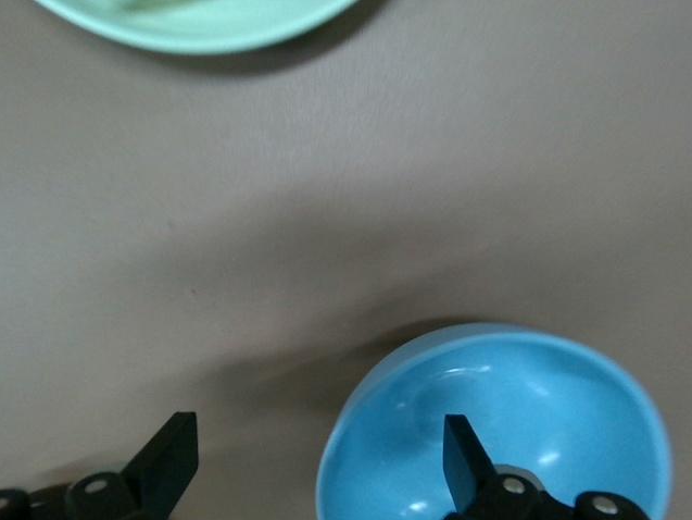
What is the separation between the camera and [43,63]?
0.575 ft

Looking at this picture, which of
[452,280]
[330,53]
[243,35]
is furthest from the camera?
[452,280]

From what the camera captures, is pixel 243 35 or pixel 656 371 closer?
pixel 243 35

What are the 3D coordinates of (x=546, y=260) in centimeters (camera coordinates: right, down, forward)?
(9.4, 0.0, 19.6)

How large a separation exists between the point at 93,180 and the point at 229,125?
6.6cm

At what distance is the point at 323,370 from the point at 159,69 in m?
0.152

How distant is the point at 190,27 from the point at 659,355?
10.14 inches

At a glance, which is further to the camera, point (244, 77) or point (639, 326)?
point (639, 326)

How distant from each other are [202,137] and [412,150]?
0.091 m

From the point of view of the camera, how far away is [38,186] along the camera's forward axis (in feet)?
0.614

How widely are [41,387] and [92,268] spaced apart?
7.0 centimetres

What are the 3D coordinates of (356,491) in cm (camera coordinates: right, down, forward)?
(0.5, 9.7, 17.5)

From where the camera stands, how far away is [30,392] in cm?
20.9

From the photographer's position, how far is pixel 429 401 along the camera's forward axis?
0.635 ft

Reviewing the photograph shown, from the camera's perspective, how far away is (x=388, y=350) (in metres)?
0.204

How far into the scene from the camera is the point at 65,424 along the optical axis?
21.3 cm

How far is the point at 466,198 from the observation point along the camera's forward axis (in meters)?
0.189

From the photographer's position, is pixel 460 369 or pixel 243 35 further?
pixel 460 369

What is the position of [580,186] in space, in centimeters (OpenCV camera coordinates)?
(10.6, -3.3, 18.8)

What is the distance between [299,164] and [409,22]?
2.92 inches

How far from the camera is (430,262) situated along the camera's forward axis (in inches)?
7.69

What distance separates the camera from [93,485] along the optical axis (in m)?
0.103

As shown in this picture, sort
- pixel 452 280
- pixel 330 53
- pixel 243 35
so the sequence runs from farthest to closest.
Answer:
pixel 452 280, pixel 330 53, pixel 243 35
